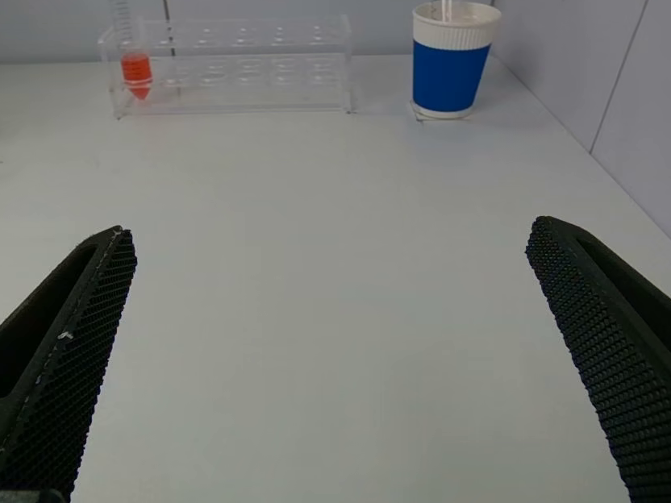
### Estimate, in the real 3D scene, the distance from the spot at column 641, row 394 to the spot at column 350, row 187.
0.338 meters

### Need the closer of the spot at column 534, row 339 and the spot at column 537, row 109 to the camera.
the spot at column 534, row 339

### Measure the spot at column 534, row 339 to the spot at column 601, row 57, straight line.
0.282 meters

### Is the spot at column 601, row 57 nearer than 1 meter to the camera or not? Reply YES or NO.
YES

